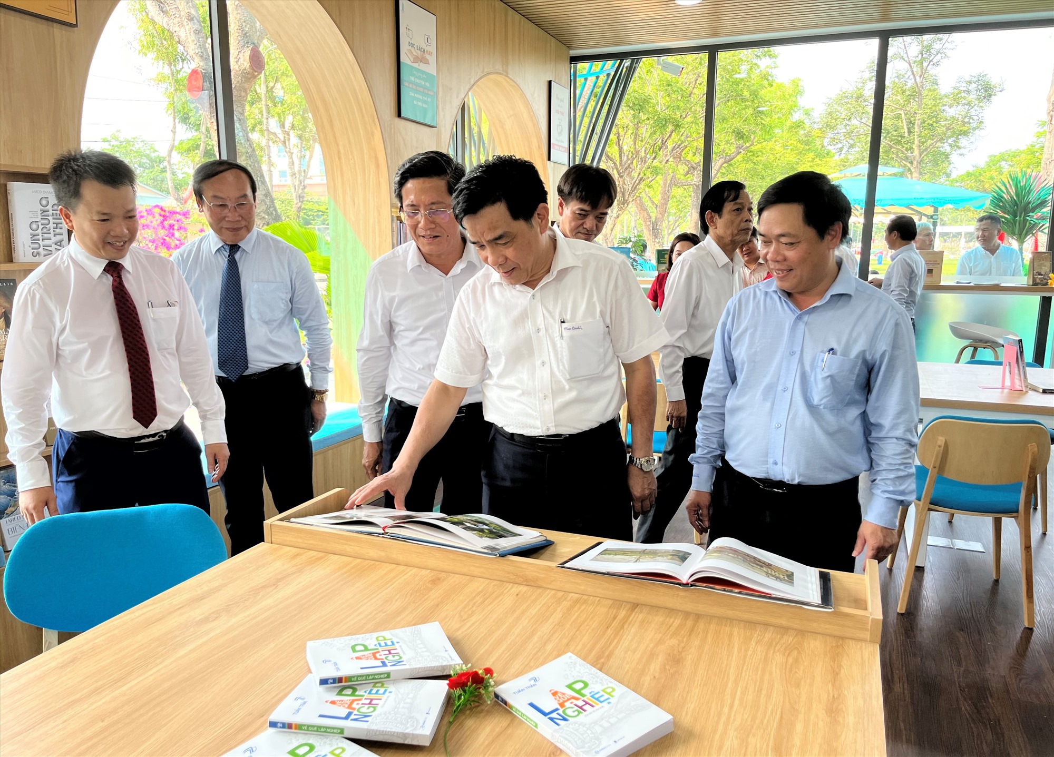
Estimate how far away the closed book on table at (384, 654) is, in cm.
122.9
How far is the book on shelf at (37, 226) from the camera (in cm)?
255.5
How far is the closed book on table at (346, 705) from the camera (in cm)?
109.3
